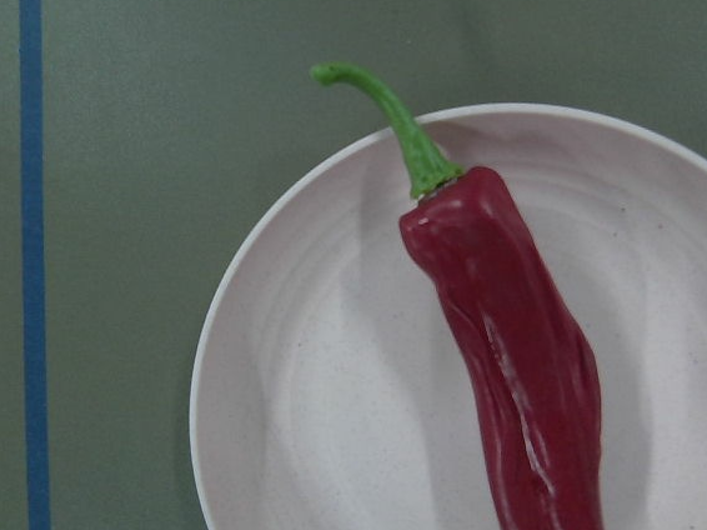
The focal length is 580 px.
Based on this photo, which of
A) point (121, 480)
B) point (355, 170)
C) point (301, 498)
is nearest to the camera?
point (355, 170)

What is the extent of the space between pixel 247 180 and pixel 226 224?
0.060 feet

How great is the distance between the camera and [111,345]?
229mm

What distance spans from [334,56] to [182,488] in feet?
0.57

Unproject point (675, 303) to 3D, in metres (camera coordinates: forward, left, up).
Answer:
(0.183, -0.102, -0.012)

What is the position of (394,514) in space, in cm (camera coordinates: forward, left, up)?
(20.1, -1.4, -8.6)

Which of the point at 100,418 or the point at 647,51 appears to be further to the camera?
the point at 100,418

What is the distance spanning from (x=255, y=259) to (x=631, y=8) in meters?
0.15

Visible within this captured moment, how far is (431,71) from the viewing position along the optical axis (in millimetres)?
205

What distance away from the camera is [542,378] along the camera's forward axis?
0.16 meters

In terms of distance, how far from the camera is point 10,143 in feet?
0.78

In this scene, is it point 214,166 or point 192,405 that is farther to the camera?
point 214,166

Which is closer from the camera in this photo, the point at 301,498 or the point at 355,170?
the point at 355,170

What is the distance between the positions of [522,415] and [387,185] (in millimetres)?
82

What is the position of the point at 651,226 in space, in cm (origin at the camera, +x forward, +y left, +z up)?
(18.1, -9.3, 1.2)

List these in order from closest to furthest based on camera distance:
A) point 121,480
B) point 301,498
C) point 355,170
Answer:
point 355,170 < point 301,498 < point 121,480

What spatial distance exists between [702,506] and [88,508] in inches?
8.76

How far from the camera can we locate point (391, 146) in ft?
0.59

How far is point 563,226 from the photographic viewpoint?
189mm

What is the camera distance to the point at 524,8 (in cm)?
20.0

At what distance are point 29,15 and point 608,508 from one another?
286 mm

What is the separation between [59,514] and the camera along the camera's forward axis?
9.20 inches

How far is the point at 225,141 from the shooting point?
0.22m
